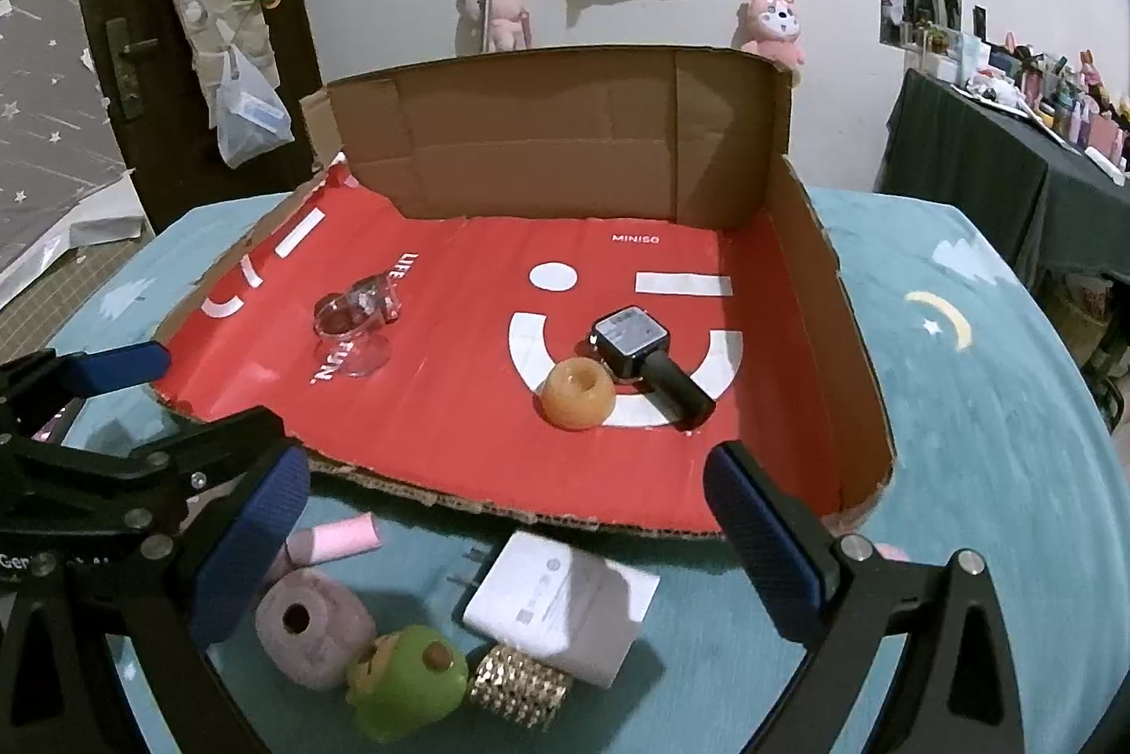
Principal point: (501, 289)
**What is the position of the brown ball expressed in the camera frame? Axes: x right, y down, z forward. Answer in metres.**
[0.035, 0.040, 0.222]

